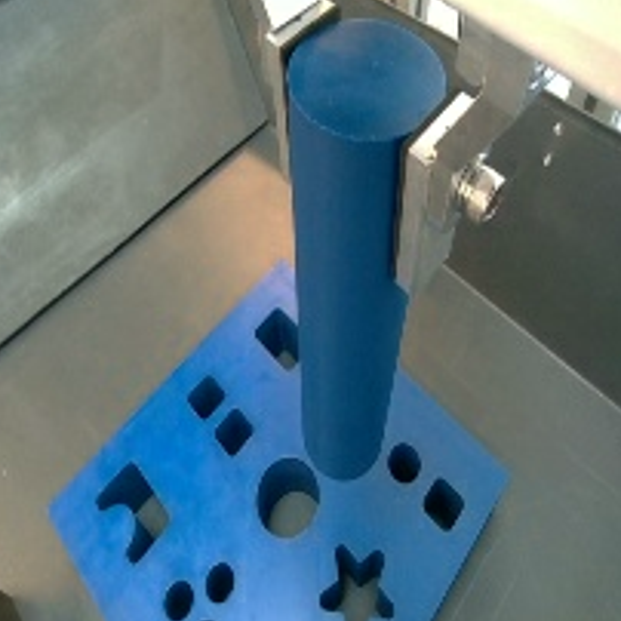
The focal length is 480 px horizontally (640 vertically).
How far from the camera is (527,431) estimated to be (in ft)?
1.257

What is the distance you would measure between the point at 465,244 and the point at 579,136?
0.463 ft

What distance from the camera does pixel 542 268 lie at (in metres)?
0.387

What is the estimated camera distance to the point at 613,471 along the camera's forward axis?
36.1cm

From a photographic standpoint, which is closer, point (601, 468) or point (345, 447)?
point (345, 447)

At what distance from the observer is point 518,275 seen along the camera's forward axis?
409 mm

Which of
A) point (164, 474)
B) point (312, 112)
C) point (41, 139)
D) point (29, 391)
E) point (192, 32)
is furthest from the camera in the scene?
point (192, 32)

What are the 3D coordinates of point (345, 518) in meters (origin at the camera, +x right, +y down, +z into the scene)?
(0.024, 0.103, 0.315)

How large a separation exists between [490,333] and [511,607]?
175mm

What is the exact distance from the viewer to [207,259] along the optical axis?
1.620 feet

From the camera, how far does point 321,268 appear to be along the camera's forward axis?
139 mm

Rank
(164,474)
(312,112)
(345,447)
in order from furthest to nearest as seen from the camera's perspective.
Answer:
(164,474), (345,447), (312,112)

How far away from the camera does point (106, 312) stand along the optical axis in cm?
47.3

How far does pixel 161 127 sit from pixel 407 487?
39.2 cm

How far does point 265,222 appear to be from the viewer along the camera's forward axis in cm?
51.1

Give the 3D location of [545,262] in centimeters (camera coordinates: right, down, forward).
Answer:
(19.3, -2.9, 38.1)

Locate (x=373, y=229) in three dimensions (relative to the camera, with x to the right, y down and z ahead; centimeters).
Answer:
(1.7, -1.6, 12.5)

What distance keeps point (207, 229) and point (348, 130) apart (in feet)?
1.384

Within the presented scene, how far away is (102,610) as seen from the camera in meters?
0.303

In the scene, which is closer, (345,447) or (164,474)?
(345,447)

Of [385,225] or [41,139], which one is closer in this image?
[385,225]

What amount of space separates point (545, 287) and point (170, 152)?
396 millimetres
